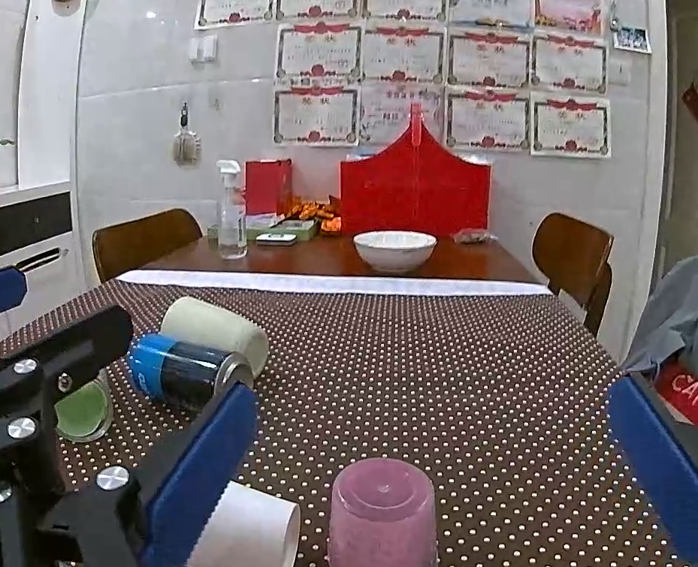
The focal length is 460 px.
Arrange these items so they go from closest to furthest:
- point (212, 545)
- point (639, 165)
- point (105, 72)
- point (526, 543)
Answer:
point (212, 545) < point (526, 543) < point (639, 165) < point (105, 72)

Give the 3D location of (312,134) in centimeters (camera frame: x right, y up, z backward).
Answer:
(-12.3, 46.7, -141.0)

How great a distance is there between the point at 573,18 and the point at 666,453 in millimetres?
1575

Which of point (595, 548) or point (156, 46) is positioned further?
point (156, 46)

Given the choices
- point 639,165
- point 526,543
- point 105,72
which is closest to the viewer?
point 526,543

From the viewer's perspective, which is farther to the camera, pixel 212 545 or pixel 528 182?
pixel 528 182

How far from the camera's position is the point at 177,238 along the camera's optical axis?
3.963ft

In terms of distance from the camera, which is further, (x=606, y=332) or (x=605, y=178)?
(x=606, y=332)

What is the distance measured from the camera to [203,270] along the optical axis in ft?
3.038

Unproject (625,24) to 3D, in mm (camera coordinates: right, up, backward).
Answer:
(896, 875, -1170)

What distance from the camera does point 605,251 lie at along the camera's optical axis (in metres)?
0.870

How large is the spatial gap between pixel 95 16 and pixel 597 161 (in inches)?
75.59

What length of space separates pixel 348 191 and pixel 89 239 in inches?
42.57

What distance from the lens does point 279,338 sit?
60.6 cm

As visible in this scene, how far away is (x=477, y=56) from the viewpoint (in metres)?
1.282

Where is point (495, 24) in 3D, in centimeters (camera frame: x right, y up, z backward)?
(43.5, 81.9, -124.2)

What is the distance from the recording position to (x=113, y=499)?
7.0 centimetres

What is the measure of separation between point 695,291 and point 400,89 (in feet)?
3.415

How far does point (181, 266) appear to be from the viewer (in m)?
0.953

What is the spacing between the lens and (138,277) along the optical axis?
856mm

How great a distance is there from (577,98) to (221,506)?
4.912 ft

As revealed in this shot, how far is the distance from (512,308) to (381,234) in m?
0.411

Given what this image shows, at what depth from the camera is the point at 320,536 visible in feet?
0.915
